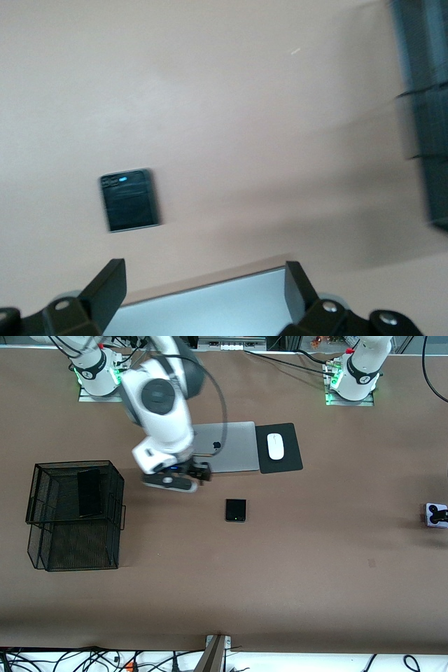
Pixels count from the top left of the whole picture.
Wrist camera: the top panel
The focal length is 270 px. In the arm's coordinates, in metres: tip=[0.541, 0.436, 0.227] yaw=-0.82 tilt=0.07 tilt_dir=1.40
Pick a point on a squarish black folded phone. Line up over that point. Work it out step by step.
Squarish black folded phone: at (129, 200)
Where the gripper would land: (223, 200)
Offset right in the image ~ -0.135 m
Offset up in the image ~ 0.002 m
Image right, in the arm's axes = (cos(yaw), sin(yaw)) = (cos(-0.82), sin(-0.82)) = (0.682, -0.731)
Image up, in the arm's axes = (-sin(yaw), cos(yaw)) = (0.731, 0.682)
Move = offset right * image right + offset up * image up = -0.135 * (0.682, -0.731) + 0.002 * (0.731, 0.682) = (-0.091, 0.100) m
Goal = tip + move = (0.541, 0.436) + (-0.091, 0.100) = (0.450, 0.536) m
Distance to move = sqrt((-0.091)**2 + 0.100**2) = 0.135 m
Lined up before the move (within 0.02 m)? 0.135 >= 0.02, so no
